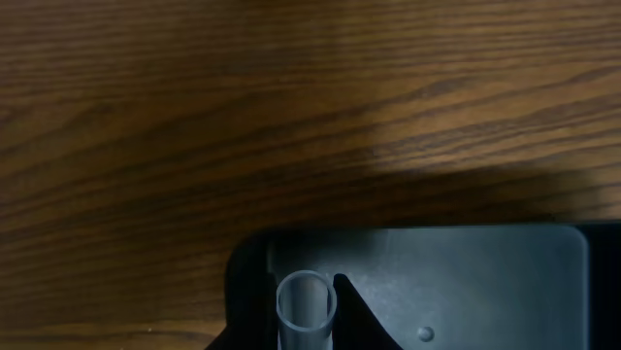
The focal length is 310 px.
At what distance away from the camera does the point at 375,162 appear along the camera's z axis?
0.540ft

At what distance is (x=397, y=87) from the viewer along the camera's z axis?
0.165 metres

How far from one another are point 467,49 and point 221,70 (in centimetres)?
13.0

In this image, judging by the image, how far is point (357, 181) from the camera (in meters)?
0.165

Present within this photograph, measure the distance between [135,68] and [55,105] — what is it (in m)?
0.050

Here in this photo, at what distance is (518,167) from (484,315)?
0.259 feet

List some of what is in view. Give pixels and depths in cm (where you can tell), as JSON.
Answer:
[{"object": "black tray", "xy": [485, 277], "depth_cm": 16.2}, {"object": "clear test tube", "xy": [308, 305]}]

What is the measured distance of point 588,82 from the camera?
0.529 ft

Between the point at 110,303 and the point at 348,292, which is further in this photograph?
the point at 110,303

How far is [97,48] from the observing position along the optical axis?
0.172 meters

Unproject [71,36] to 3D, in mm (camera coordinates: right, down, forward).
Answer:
(-129, -77, 173)

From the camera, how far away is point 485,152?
0.162m

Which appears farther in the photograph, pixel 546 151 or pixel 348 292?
pixel 546 151

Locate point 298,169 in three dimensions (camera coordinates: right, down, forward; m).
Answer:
(-0.003, -0.004, 0.167)

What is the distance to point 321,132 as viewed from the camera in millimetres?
166

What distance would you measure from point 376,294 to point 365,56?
0.125 meters

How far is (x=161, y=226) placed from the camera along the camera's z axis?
0.560ft
